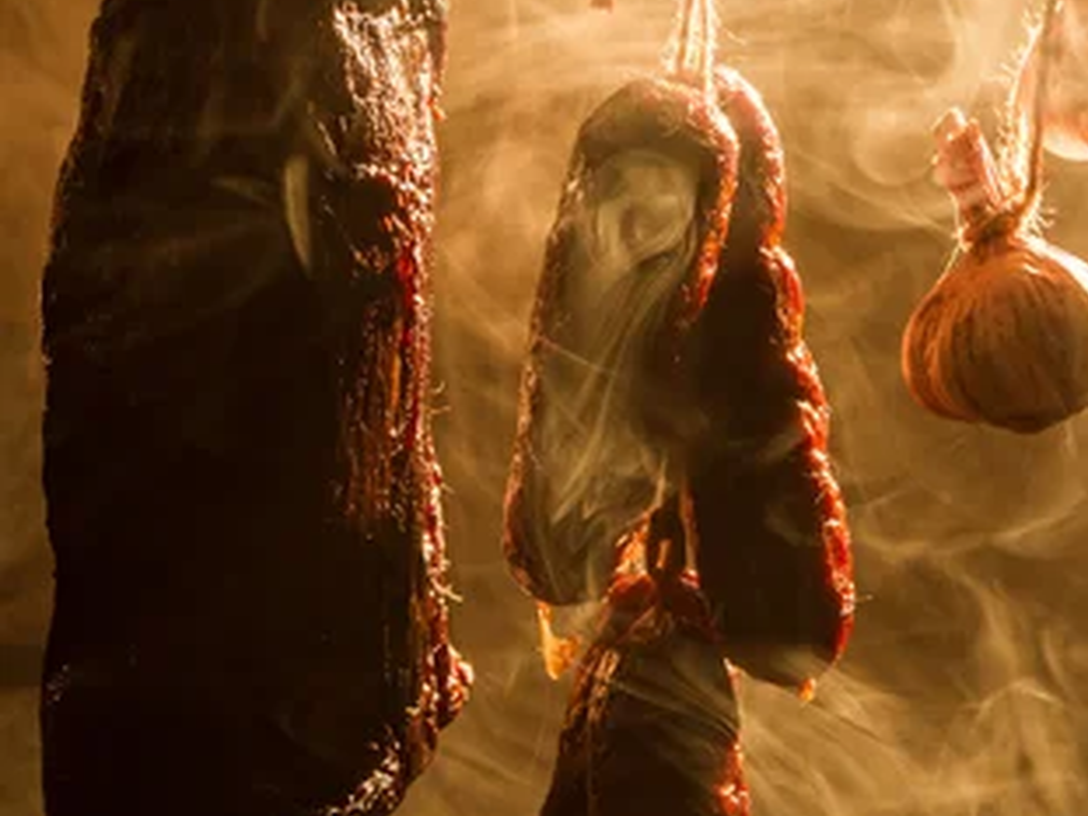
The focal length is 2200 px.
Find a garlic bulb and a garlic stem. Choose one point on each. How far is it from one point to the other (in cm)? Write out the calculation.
Garlic bulb: pixel (1016, 316), depth ≈ 52.9 cm
Garlic stem: pixel (967, 173), depth ≈ 56.0 cm
Difference in the image plane ≈ 3.6 cm
Depth difference = 56.0 - 52.9 = 3.1 cm
Total distance = √(difference in the image plane² + depth difference²) = √(3.6² + 3.1²) = 4.8 cm
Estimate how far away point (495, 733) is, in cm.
76.8
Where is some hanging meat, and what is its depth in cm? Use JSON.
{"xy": [243, 432], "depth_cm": 46.6}
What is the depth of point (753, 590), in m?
0.505
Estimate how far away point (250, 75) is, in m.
0.471
